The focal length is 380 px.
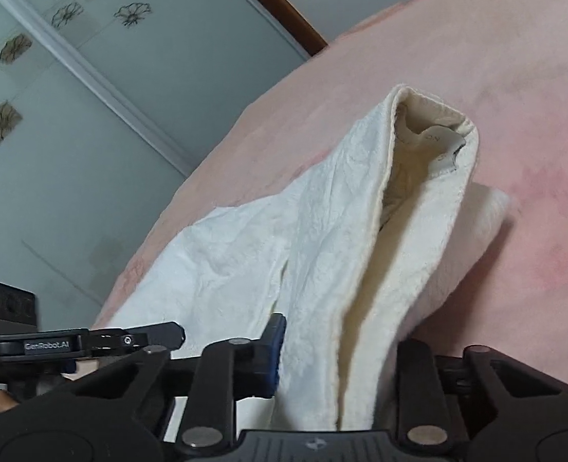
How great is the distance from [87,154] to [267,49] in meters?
0.867

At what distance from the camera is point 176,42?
122.1 cm

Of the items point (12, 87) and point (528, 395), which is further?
point (12, 87)

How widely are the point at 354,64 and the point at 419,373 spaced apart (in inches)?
18.78

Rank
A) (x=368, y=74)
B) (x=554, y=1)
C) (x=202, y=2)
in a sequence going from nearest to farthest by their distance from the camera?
(x=554, y=1) → (x=368, y=74) → (x=202, y=2)

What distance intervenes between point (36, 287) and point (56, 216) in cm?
19.2

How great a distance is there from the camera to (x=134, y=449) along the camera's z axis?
52 mm

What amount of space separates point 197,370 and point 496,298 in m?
0.107

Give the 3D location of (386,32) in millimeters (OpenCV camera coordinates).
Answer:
(139, -281, 477)

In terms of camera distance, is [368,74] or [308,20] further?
[308,20]

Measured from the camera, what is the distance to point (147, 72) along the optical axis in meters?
1.138

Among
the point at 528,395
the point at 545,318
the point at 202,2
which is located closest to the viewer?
the point at 528,395

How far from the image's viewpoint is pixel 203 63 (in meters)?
1.278

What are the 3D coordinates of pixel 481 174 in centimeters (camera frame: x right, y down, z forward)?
(9.8, -2.9, 17.3)

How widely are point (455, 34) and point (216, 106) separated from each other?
1.078 m

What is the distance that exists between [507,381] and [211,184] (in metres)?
0.560

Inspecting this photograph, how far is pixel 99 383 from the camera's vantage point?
0.246 ft

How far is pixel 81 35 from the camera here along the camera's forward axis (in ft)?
3.276

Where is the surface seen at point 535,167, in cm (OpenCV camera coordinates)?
(11.3, -3.0, 14.6)

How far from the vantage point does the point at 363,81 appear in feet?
1.327

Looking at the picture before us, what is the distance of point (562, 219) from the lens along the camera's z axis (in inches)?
4.74

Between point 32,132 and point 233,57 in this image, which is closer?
point 32,132

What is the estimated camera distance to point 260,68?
4.679 ft
